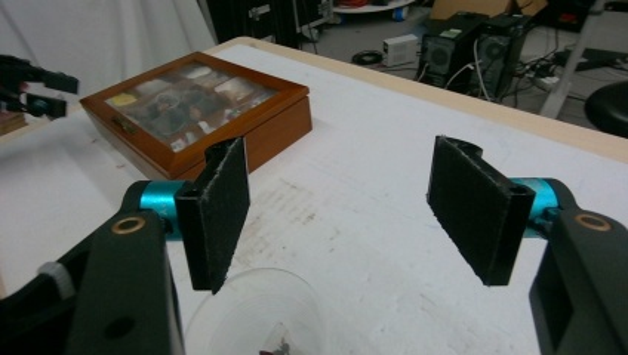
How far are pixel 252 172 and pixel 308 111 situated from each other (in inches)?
4.25

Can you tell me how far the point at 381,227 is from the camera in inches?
12.13

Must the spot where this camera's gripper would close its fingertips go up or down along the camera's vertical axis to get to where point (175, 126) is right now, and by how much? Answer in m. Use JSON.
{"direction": "up", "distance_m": 0.066}

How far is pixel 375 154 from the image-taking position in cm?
38.7

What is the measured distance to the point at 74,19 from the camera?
137.9 centimetres

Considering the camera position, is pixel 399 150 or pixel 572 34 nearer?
pixel 399 150

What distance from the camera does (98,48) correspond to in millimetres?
1481

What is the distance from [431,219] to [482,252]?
24.0cm

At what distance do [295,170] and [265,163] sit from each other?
41 millimetres

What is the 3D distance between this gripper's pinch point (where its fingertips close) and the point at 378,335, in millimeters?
170

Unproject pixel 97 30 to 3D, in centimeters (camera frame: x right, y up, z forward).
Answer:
(-98.1, 66.4, 144.5)

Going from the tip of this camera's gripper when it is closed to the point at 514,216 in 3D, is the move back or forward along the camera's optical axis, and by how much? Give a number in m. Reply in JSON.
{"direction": "back", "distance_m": 0.041}

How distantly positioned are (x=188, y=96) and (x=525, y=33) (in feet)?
5.75

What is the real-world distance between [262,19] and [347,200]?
6.550ft

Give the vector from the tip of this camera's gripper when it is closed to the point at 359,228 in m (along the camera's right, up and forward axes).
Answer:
(0.035, -0.043, 0.197)

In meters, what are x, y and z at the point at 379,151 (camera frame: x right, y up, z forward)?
(0.080, 0.031, 0.391)

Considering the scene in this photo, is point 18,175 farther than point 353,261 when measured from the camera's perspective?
Yes

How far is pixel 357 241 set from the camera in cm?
29.9

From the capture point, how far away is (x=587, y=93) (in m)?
1.64

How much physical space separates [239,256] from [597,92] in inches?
40.85

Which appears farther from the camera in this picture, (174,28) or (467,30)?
(174,28)

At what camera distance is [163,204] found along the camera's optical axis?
0.08m

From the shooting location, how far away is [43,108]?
1.275 feet

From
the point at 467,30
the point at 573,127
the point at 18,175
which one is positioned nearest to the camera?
the point at 573,127

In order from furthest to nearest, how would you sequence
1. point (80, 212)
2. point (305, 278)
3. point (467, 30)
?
1. point (467, 30)
2. point (80, 212)
3. point (305, 278)

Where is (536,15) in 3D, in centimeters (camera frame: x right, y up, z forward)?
(158.7, 114.9, 227.2)

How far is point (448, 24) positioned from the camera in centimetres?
156.8
